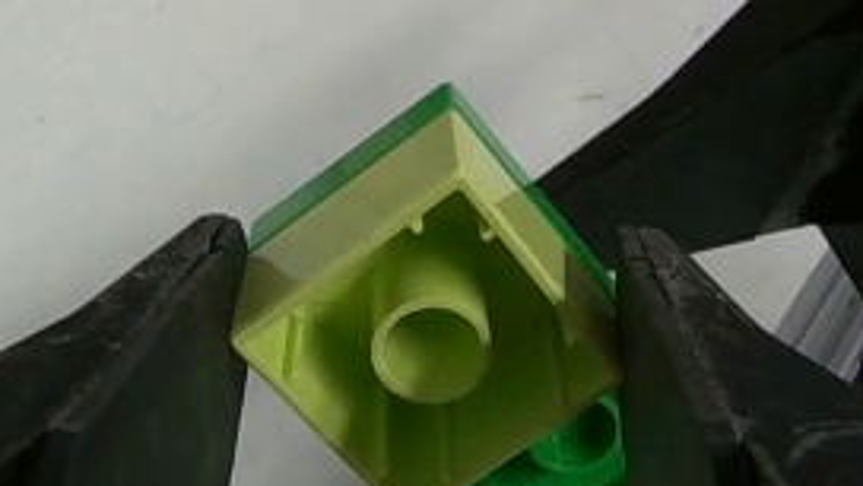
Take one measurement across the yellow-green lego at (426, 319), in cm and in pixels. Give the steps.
Physical size ≈ 3.9 cm
Edges: (318, 179), (524, 445)
Size in pixels = √((524 − 318)² + (445 − 179)²) = 336 px
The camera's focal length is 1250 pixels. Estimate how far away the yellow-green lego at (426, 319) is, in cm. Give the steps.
Distance from the camera = focal length × physical size ÷ size in pixels = 1250 × 3.9 ÷ 336 = 14.5 cm
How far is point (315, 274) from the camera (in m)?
0.134
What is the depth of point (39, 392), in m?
0.093
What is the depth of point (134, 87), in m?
0.310
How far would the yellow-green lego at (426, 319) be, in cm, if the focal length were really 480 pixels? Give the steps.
Distance from the camera = focal length × physical size ÷ size in pixels = 480 × 3.9 ÷ 336 = 5.6 cm
